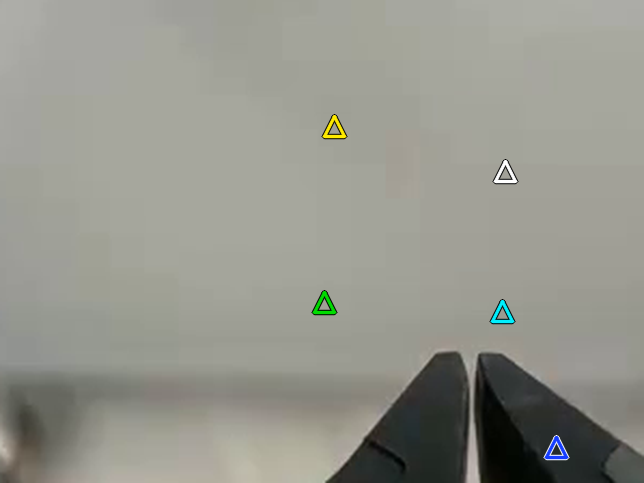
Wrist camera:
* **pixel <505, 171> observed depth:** 275 mm.
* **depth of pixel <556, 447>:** 70 mm.
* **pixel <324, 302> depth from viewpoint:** 291 mm.
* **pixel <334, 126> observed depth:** 322 mm.
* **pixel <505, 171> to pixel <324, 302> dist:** 91 mm.
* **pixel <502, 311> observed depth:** 253 mm.
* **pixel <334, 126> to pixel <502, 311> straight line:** 120 mm.
